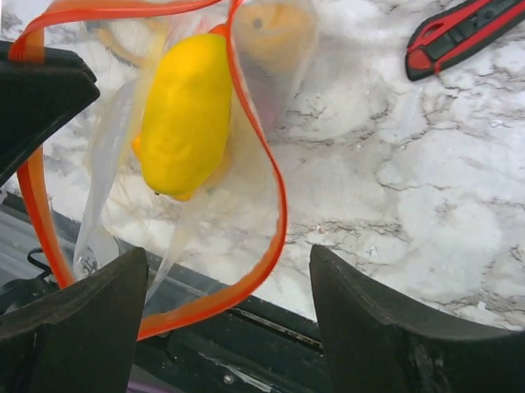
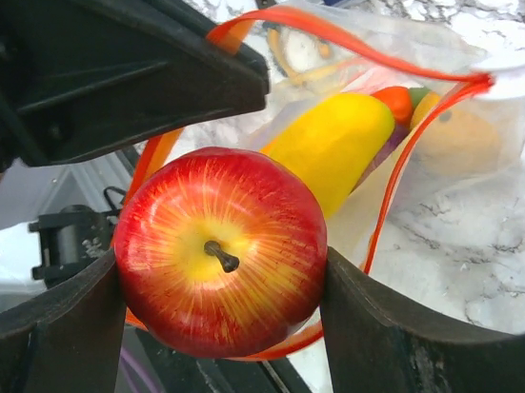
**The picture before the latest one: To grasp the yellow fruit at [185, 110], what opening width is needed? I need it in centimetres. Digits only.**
6.0

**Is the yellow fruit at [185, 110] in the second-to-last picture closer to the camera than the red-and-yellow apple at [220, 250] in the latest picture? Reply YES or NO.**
NO

